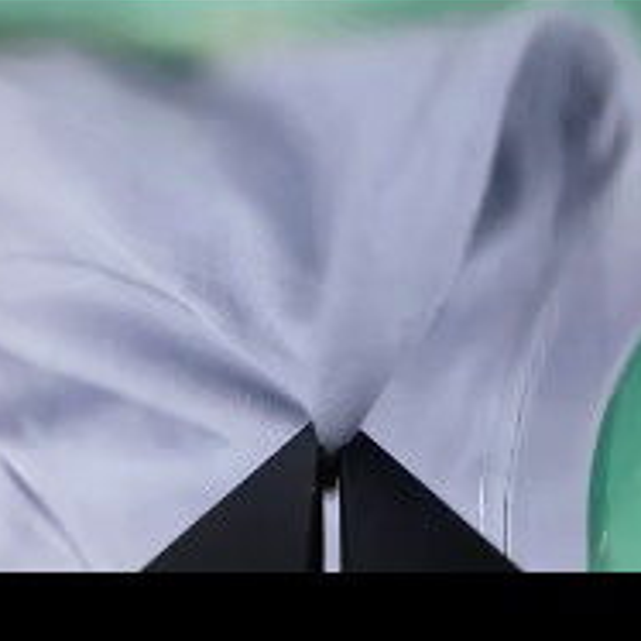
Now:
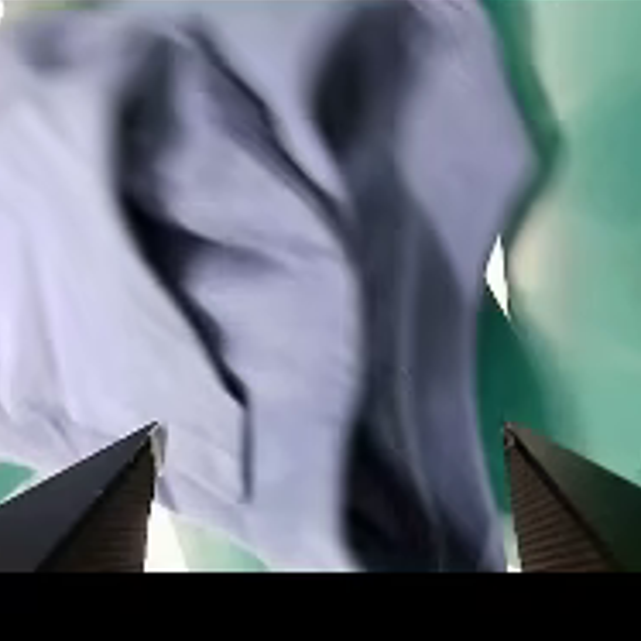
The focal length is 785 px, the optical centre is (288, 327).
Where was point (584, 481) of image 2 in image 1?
on the gripper
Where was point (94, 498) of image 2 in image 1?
on the gripper
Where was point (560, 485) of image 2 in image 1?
on the gripper
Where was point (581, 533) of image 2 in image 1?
on the gripper
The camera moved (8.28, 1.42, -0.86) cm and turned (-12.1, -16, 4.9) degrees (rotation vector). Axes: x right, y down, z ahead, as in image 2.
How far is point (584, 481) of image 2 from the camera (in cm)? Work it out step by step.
Match in image 1: it moves with the camera, so can't triangulate
Depth: about 14.0 cm
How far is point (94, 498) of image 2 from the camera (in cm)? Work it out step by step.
Match in image 1: it moves with the camera, so can't triangulate
Depth: about 12.8 cm
